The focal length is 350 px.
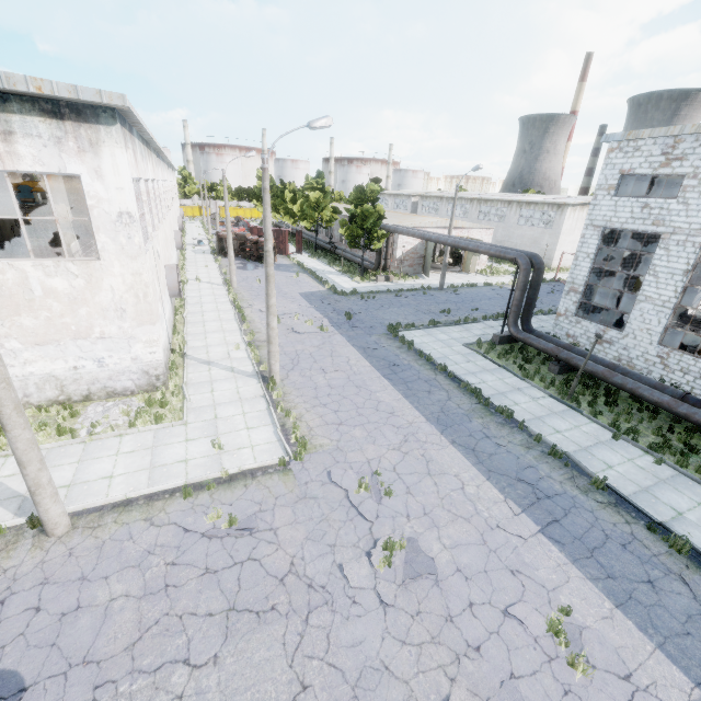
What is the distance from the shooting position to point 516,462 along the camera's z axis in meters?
11.7

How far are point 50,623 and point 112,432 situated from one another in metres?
6.28

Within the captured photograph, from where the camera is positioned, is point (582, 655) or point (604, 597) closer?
point (582, 655)

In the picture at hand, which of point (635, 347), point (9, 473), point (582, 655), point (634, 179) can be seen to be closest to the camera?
point (582, 655)

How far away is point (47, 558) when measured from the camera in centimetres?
800

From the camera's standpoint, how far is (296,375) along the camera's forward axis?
16438mm

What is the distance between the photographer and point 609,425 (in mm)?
13898

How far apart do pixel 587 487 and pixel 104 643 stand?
12.7 meters

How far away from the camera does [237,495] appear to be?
9.89 m

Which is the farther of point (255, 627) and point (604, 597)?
point (604, 597)

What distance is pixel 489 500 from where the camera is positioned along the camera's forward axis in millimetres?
10219

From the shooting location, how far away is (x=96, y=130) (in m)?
10.6

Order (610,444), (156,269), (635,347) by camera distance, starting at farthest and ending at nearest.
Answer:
1. (635,347)
2. (156,269)
3. (610,444)

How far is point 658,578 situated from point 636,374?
32.8 ft

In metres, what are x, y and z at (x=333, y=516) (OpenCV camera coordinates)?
(-0.46, 4.46, 9.42)

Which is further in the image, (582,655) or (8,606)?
(8,606)

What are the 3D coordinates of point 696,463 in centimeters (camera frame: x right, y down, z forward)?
(1162, 381, 1178)

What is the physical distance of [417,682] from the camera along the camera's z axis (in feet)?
20.7

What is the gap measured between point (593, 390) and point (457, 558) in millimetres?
11746

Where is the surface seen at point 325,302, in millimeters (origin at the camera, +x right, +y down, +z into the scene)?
(-1900, -3672, 27016)

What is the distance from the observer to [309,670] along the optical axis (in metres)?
6.38

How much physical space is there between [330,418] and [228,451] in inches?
151

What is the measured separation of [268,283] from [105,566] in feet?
32.2
